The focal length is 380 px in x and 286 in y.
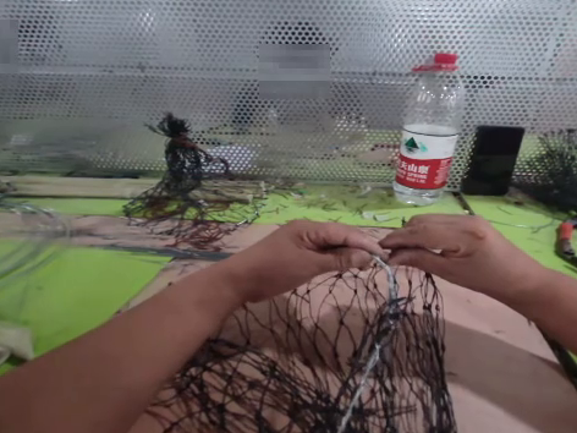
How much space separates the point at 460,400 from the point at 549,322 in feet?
0.338

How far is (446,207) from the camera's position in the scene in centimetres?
64.7

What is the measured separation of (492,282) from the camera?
0.956 ft

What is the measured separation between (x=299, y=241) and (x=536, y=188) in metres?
0.557

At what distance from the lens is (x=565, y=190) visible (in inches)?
23.04

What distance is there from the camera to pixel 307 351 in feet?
1.170

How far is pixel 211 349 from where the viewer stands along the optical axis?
359 millimetres

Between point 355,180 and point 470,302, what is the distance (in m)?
0.423

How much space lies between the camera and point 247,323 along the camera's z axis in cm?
38.7

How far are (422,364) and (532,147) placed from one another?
1.781 feet

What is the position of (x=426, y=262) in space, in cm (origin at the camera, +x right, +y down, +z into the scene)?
(11.6, 5.1, 31.5)

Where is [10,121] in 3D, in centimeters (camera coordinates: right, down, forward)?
(-79.5, -37.0, 120.3)

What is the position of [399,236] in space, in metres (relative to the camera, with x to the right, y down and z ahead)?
(0.091, 0.022, 0.309)

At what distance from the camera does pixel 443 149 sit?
579mm

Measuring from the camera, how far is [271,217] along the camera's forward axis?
633 millimetres

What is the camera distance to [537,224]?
0.563 metres

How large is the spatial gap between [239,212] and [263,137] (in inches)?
22.85
